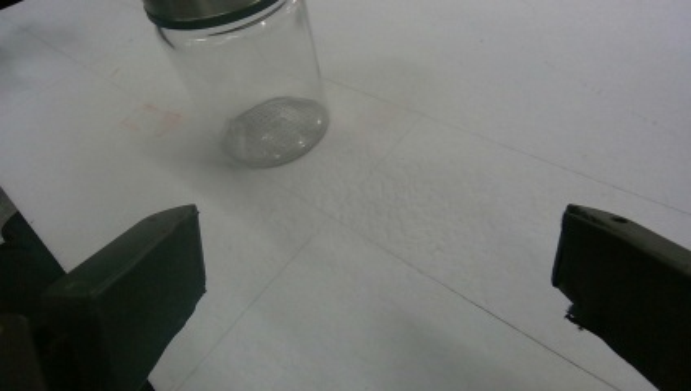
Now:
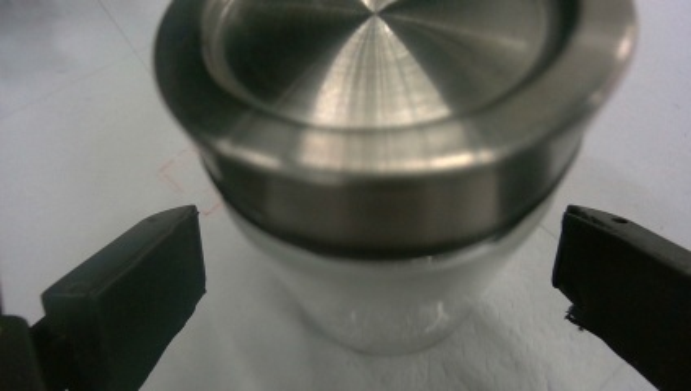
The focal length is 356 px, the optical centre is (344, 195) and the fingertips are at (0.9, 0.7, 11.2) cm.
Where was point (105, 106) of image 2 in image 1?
[69, 100]
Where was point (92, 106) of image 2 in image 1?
[58, 102]
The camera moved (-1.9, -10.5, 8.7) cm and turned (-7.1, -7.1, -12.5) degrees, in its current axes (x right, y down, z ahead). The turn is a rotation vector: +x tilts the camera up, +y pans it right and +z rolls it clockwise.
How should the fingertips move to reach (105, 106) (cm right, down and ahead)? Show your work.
Match in image 1: (69, 100)
Lens distortion: small
Corrected for the turn = (69, 100) rotated by (7.1, 7.1, 12.5) degrees = (152, 9)
Parallax in y = 9 − 106 = -97 px
Pixels from centre = 9 − 195 = -186 px
Depth = (focal length × move down − pixels from centre × move ahead) ÷ parallax = (356 × (-10.5) − (-186) × 8.7) ÷ (-97) = (-3738 − (-1618.2)) ÷ (-97) = -2119.8 ÷ (-97) = 21.9 cm
Right of the camera ≈ -14.9 cm
Down from the camera ≈ -5.5 cm
From the fingertips = (right, down, depth) − fingertips = (-14.9, -5.5, 21.9) − (0.9, 0.7, 11.2) = (-15.8, -6.2, 10.7) cm
Would the fingertips close on that exact spot? no
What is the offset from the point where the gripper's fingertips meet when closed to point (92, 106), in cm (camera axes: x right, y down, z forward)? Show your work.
Match in image 1: (58, 102)
Lens distortion: small
Corrected for the turn = (58, 102) rotated by (7.1, 7.1, 12.5) degrees = (142, 9)
Parallax in y = 9 − 106 = -97 px
Pixels from centre = 9 − 195 = -186 px
Depth = (focal length × move down − pixels from centre × move ahead) ÷ parallax = (356 × (-10.5) − (-186) × 8.7) ÷ (-97) = (-3738 − (-1618.2)) ÷ (-97) = -2119.8 ÷ (-97) = 21.9 cm
Right of the camera ≈ -15.8 cm
Down from the camera ≈ -5.5 cm
From the fingertips = (right, down, depth) − fingertips = (-15.8, -5.5, 21.9) − (0.9, 0.7, 11.2) = (-16.7, -6.2, 10.7) cm
Would the fingertips close on that exact spot? no
